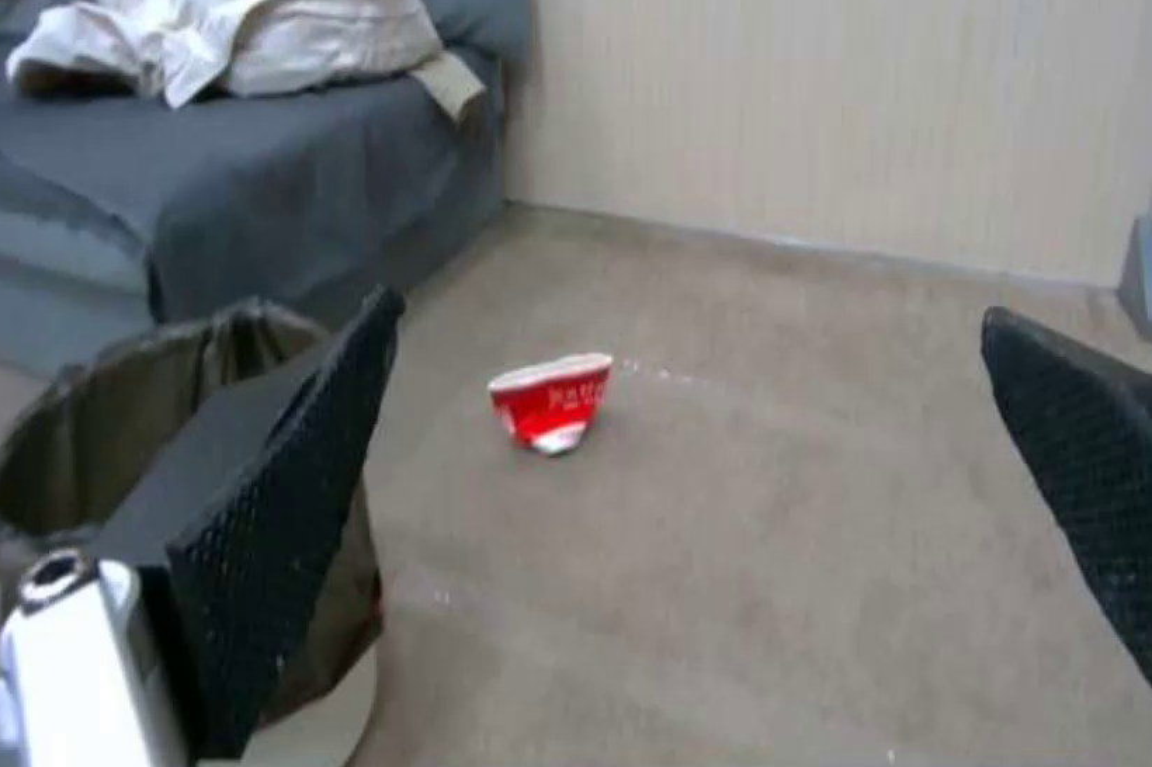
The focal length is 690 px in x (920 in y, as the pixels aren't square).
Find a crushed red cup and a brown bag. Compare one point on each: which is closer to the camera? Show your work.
Crushed red cup: pixel (548, 401), depth ≈ 88.6 cm
Brown bag: pixel (79, 447), depth ≈ 53.6 cm
Depths: 53.6 < 88.6
Closer to the camera: brown bag
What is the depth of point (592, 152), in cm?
140.8
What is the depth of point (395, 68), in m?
1.118
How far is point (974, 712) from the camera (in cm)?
60.1
